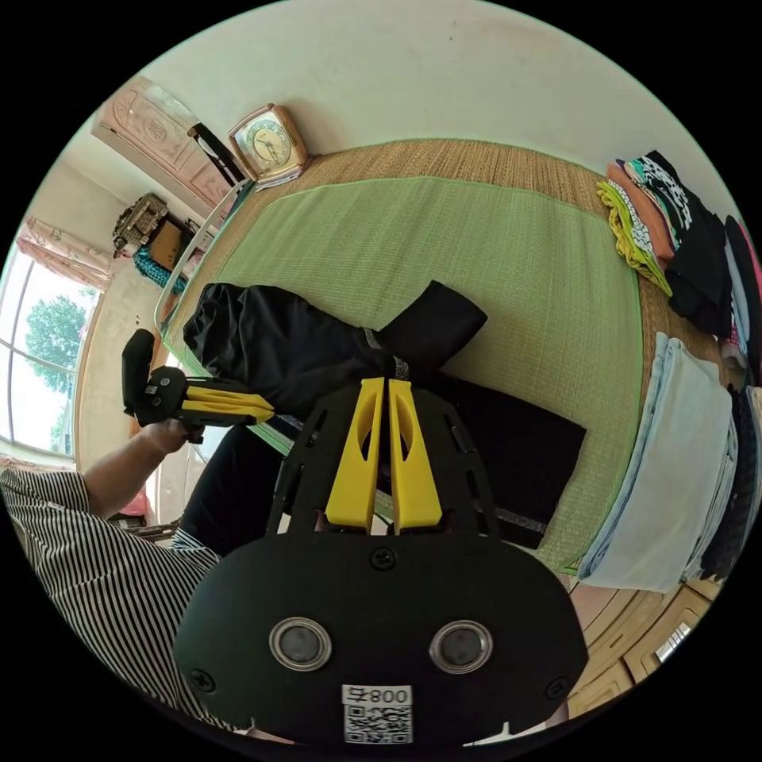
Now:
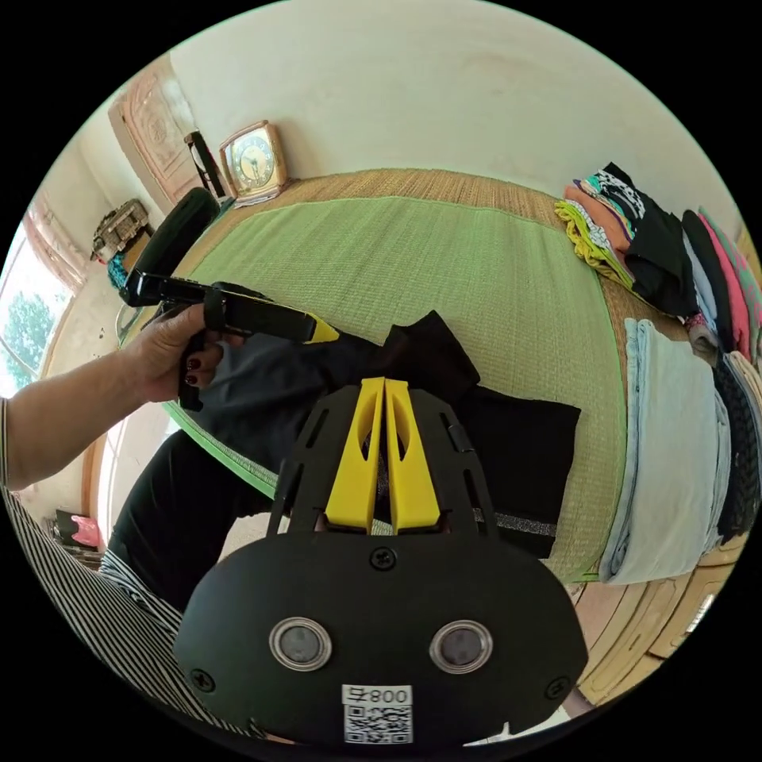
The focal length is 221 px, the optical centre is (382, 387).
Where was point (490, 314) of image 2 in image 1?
[520, 325]
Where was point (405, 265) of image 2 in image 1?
[439, 265]
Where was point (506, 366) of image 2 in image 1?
[529, 381]
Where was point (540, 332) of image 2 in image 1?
[568, 346]
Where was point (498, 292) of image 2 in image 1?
[531, 299]
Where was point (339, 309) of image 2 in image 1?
[377, 315]
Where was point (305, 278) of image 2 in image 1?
[341, 277]
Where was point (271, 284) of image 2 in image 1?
[307, 284]
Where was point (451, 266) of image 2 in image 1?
[485, 266]
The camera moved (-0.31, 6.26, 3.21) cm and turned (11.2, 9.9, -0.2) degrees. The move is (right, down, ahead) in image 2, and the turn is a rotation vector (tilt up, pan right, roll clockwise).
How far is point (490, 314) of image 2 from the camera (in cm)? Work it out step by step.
Match in image 1: (520, 325)
Lens distortion: too large to triangulate
Estimated depth ≈ 24.6 cm
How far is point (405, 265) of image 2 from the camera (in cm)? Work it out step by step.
Match in image 1: (439, 265)
Lens distortion: too large to triangulate
Estimated depth ≈ 30.1 cm
